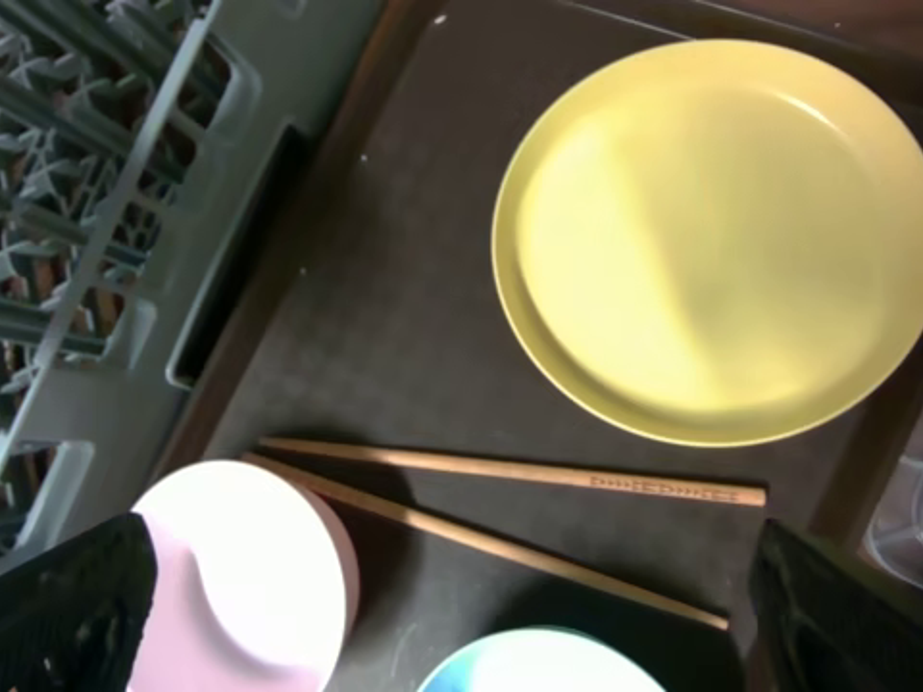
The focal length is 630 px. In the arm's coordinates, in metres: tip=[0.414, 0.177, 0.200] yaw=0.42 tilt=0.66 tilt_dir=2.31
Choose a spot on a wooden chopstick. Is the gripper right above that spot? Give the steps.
Wooden chopstick: at (623, 587)
Spot straight below the gripper: (549, 503)
Error right in the image ~ 0.031 m
Error up in the image ~ -0.036 m
Image right, in the arm's axes = (cos(yaw), sin(yaw)) = (cos(0.42), sin(0.42)) = (0.913, 0.408)
Image up, in the arm's axes = (-sin(yaw), cos(yaw)) = (-0.408, 0.913)
Move = error right * image right + error up * image up = 0.031 * (0.913, 0.408) + (-0.036) * (-0.408, 0.913) = (0.043, -0.020) m
New position = tip + move = (0.414, 0.177) + (0.043, -0.020) = (0.457, 0.157) m
Length of the move = sqrt(0.043**2 + (-0.020)**2) = 0.047 m
Lined up (within 0.02 m)? 0.047 >= 0.02, so no
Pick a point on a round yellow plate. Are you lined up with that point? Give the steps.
Round yellow plate: at (722, 223)
Spot straight below the gripper: (549, 503)
Error right in the image ~ 0.083 m
Error up in the image ~ 0.128 m
Image right, in the arm's axes = (cos(yaw), sin(yaw)) = (cos(0.42), sin(0.42)) = (0.913, 0.408)
Image up, in the arm's axes = (-sin(yaw), cos(yaw)) = (-0.408, 0.913)
Move = error right * image right + error up * image up = 0.083 * (0.913, 0.408) + 0.128 * (-0.408, 0.913) = (0.024, 0.151) m
New position = tip + move = (0.414, 0.177) + (0.024, 0.151) = (0.438, 0.328) m
Length of the move = sqrt(0.024**2 + 0.151**2) = 0.153 m
Lined up (within 0.02 m)? 0.153 >= 0.02, so no
